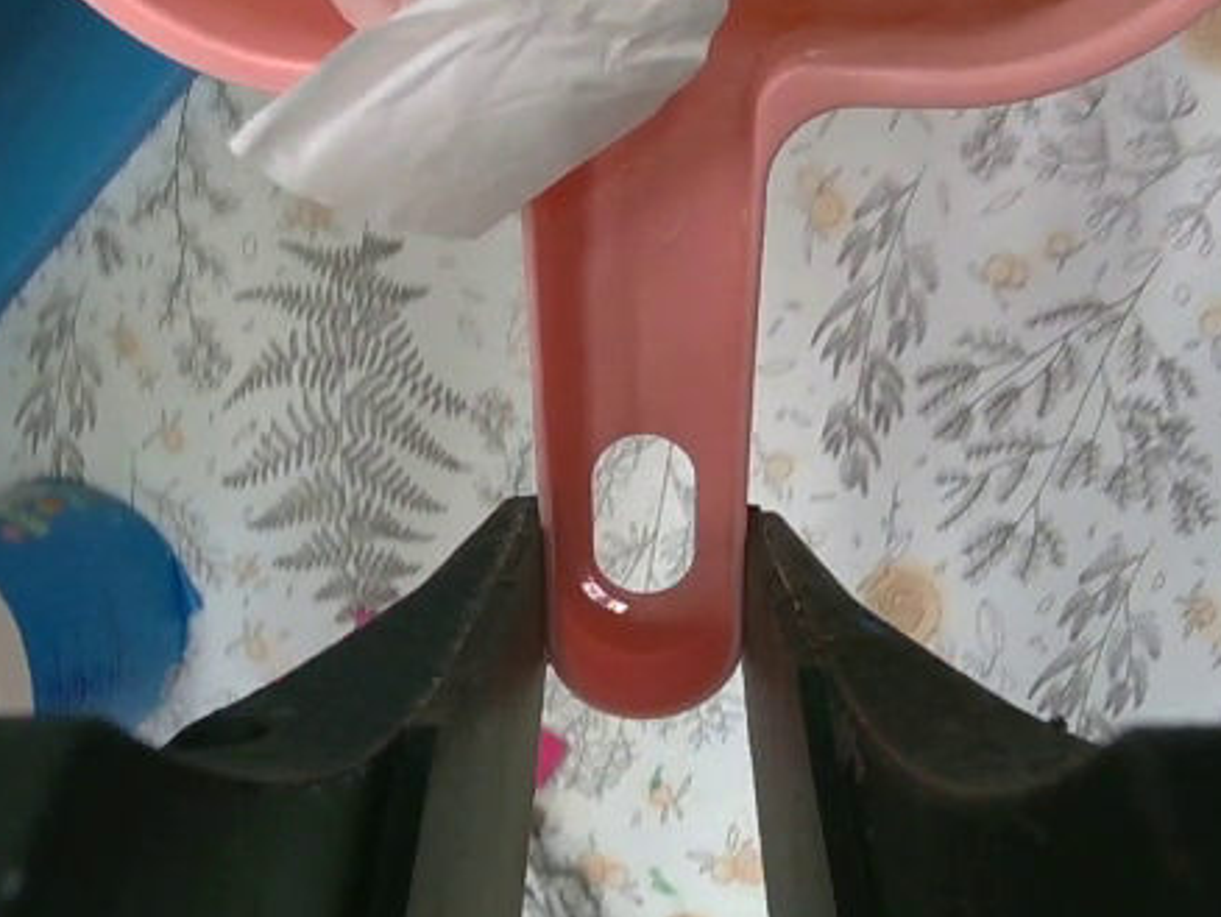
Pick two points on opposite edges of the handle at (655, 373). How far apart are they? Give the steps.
True span ≈ 2.4 cm
Endpoints: (536, 366), (750, 379)
Apparent span = √((750 − 536)² + (379 − 366)²) = 214 px
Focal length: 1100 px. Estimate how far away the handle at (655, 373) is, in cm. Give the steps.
Distance = focal length × true span / apparent span = 1100 × 2.4 / 214 = 12.3 cm
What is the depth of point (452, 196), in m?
0.101
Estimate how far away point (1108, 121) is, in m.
0.347
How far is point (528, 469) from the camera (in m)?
0.402
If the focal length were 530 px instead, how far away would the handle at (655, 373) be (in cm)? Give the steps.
Distance = focal length × true span / apparent span = 530 × 2.4 / 214 = 5.9 cm
